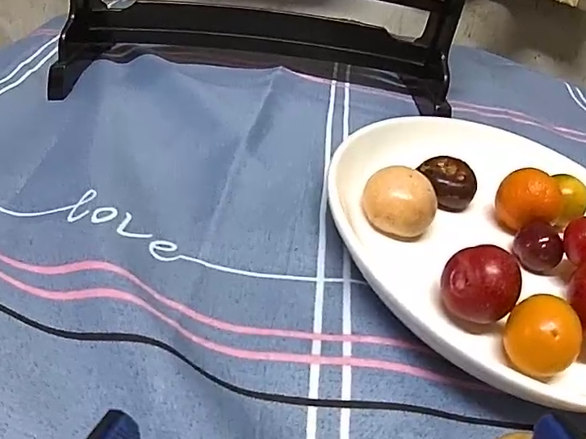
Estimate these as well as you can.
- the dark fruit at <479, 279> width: 38 mm
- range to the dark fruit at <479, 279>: 220 mm
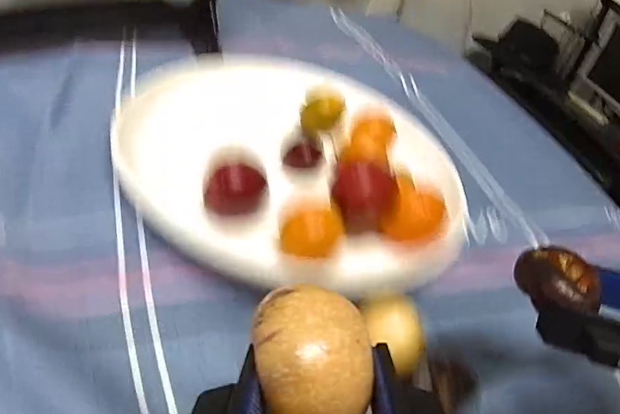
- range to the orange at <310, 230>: 224 mm
